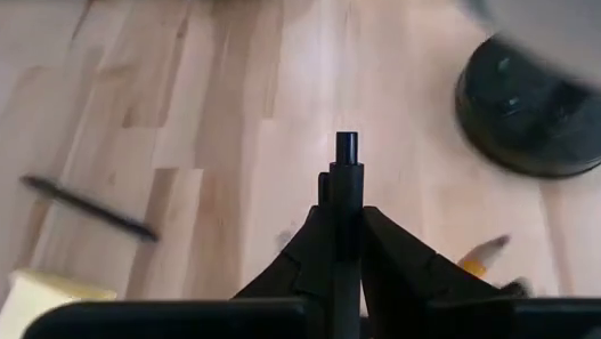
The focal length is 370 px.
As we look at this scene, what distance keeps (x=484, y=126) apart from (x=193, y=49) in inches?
10.99

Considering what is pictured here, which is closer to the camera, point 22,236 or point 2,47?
point 22,236

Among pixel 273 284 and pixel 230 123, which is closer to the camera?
pixel 273 284

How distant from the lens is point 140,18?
397 mm

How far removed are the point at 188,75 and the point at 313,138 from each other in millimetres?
142

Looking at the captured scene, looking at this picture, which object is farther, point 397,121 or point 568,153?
point 397,121

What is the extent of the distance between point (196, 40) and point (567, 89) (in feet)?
1.093

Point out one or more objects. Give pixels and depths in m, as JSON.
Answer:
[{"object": "dark pen", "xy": [344, 198], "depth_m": 0.102}]

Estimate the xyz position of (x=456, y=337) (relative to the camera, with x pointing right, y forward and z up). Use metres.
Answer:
(0.020, 0.047, -0.021)

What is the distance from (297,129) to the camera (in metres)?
0.321

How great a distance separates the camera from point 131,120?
1.140ft

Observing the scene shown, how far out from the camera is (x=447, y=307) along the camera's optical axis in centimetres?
5.1

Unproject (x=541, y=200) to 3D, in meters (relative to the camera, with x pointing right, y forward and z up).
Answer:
(0.181, 0.271, -0.023)

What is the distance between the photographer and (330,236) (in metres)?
0.083

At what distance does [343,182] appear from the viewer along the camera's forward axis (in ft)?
0.336

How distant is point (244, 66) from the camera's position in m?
0.354

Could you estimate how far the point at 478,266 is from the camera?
0.257m

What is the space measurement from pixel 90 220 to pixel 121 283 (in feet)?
0.206
